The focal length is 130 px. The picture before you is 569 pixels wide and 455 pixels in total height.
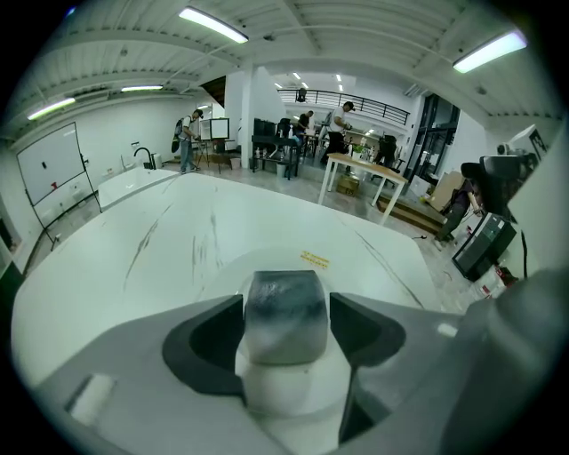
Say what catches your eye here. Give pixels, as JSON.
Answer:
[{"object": "small grey rounded block", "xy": [285, 315]}]

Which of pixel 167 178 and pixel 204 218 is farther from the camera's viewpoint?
pixel 167 178

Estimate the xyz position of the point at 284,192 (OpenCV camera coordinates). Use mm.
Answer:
(-37, -655, 2404)

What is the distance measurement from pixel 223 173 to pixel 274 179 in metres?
1.288

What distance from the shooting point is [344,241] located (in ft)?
0.686

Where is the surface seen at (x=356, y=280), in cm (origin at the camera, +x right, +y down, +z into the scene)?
(8.8, 6.6, 15.2)

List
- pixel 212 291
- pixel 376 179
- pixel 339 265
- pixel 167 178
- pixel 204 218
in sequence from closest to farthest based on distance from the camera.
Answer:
pixel 212 291 → pixel 339 265 → pixel 204 218 → pixel 167 178 → pixel 376 179

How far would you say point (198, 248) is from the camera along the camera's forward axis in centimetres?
16.4

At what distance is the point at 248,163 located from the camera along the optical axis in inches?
133.14

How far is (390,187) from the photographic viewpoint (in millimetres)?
2863

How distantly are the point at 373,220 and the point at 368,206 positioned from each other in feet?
1.689

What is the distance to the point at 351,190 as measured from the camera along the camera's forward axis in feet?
8.346

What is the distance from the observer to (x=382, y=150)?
2543mm

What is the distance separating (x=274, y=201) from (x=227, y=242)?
5.69 inches

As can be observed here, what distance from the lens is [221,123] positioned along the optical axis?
2.305 m

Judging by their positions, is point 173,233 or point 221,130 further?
point 221,130

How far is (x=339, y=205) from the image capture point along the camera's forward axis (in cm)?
217.4

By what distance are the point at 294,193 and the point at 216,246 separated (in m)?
2.350
